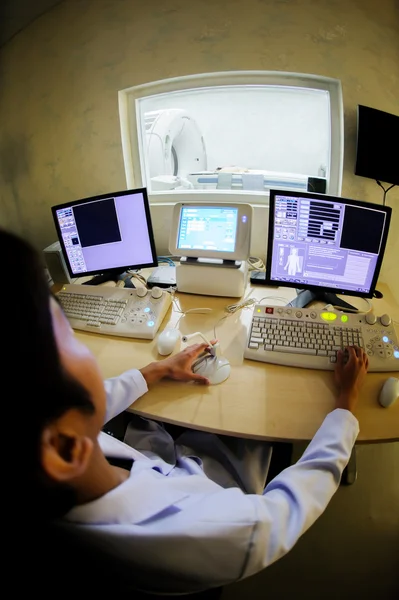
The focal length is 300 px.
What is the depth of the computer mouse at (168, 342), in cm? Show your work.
Edges: (173, 328), (160, 356)
Physical span ≈ 11.2 cm
Apparent span = √((173 − 160)² + (356 − 328)²) = 31 px
Distance from the camera = focal length × physical span ÷ apparent span = 300 × 11.2 ÷ 31 = 108.4 cm
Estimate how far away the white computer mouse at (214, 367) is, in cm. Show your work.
Edges: (198, 358), (227, 379)
Physical span ≈ 12.0 cm
Apparent span = √((227 − 198)² + (379 − 358)²) = 36 px
Distance from the camera = focal length × physical span ÷ apparent span = 300 × 12.0 ÷ 36 = 100.0 cm
